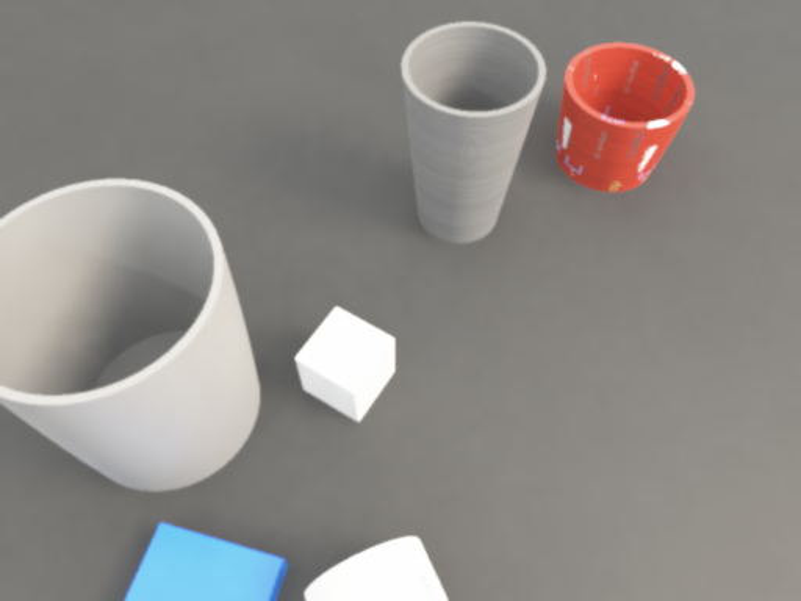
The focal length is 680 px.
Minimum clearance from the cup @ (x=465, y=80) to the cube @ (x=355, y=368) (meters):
0.082 m
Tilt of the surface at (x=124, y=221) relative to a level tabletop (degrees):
88°
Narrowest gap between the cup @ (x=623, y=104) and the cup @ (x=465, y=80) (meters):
0.040 m
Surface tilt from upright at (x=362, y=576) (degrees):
84°
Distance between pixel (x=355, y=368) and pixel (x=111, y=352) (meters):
0.131 m
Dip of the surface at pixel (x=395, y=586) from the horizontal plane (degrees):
17°
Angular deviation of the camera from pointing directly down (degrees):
33°
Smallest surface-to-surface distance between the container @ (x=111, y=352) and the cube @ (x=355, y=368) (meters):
0.020 m
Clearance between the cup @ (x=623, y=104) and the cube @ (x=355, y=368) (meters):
0.166 m
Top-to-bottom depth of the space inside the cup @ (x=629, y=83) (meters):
0.051 m
